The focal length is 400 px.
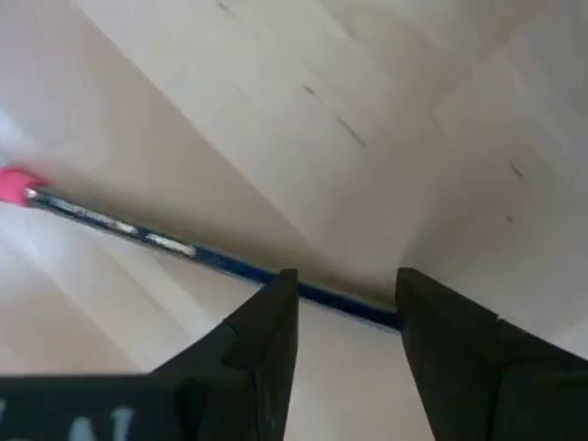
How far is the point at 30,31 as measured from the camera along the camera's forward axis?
0.408 feet

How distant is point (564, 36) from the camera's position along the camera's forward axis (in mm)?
78

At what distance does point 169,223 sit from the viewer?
13.1cm

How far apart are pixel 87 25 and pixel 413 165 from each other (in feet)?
0.328

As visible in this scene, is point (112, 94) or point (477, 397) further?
point (112, 94)

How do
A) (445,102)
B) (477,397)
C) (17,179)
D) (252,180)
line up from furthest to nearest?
(17,179)
(252,180)
(445,102)
(477,397)

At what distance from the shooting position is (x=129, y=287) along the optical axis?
0.484ft

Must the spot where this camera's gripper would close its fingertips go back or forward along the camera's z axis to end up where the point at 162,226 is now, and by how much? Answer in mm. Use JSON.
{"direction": "forward", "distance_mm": 24}

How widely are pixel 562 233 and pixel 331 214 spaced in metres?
0.057

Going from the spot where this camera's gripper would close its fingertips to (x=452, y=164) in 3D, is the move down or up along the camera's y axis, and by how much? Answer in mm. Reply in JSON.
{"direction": "up", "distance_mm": 32}

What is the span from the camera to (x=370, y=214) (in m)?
0.106

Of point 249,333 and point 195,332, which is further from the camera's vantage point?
point 195,332

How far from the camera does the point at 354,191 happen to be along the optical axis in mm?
105

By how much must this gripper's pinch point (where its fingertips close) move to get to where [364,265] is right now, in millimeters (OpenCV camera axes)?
(3, -6, 3)

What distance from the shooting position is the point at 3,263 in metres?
0.168

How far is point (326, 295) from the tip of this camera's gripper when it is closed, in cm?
1.1

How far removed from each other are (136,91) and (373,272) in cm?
8.6

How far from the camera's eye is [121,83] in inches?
4.70

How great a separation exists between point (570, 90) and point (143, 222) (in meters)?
0.124

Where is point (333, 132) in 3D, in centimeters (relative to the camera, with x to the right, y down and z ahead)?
(1.0, -2.2, 10.2)

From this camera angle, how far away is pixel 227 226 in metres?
0.123

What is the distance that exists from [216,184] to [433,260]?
0.065m

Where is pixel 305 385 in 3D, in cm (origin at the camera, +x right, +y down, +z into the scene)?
(0.4, 5.6, 13.5)

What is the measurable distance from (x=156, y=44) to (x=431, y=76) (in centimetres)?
7.4

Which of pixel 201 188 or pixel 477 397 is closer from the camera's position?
pixel 477 397

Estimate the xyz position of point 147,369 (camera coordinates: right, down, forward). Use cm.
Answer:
(-5.7, 5.9, 16.0)

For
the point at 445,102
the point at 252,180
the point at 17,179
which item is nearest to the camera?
the point at 445,102
